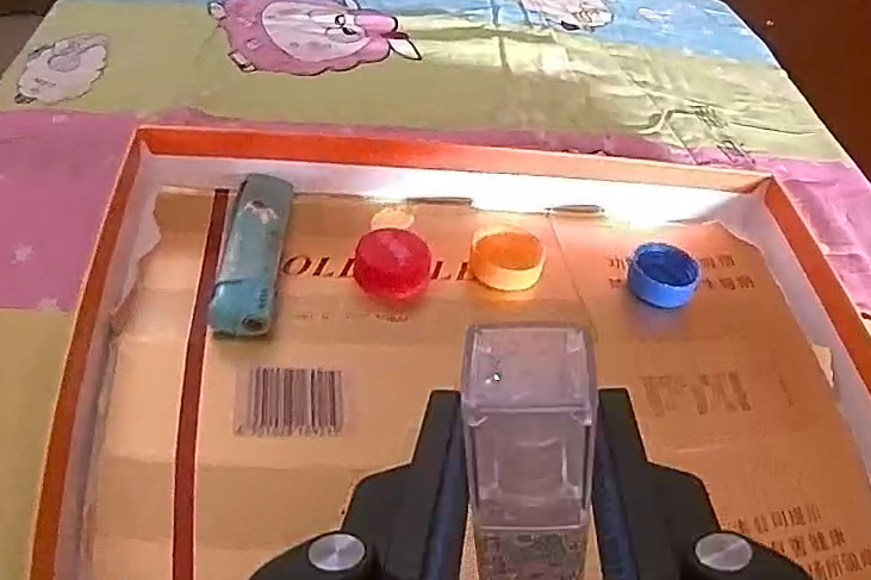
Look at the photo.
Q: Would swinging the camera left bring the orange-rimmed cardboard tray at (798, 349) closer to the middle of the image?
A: no
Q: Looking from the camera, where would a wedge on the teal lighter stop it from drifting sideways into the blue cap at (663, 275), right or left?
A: right
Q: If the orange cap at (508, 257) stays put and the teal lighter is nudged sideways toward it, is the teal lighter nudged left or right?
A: right
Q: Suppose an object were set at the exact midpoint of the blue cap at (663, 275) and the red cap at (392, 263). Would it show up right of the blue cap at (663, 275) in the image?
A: no
